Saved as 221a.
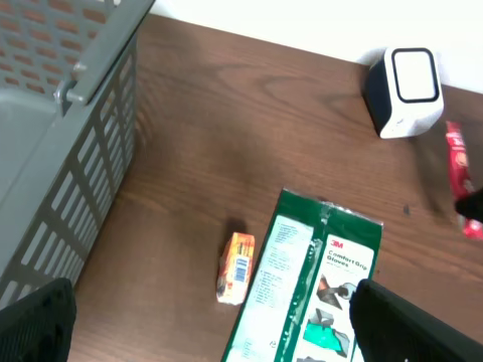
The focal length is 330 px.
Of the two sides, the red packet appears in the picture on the right.
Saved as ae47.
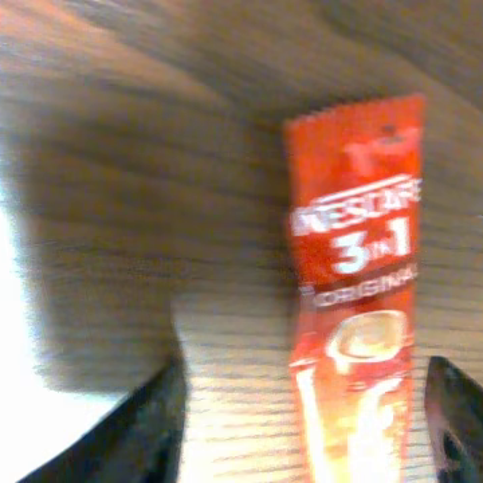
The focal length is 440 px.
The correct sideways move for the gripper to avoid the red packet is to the left.
